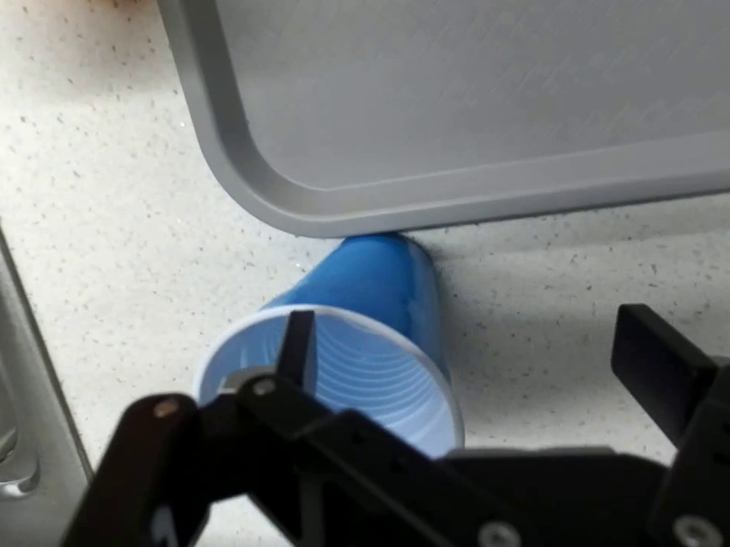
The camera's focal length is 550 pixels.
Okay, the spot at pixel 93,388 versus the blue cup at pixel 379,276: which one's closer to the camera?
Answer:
The blue cup at pixel 379,276
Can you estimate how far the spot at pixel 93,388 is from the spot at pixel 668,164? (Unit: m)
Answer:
0.346 metres
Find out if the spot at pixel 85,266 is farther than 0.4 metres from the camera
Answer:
No
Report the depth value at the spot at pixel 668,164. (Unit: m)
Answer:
0.231 metres
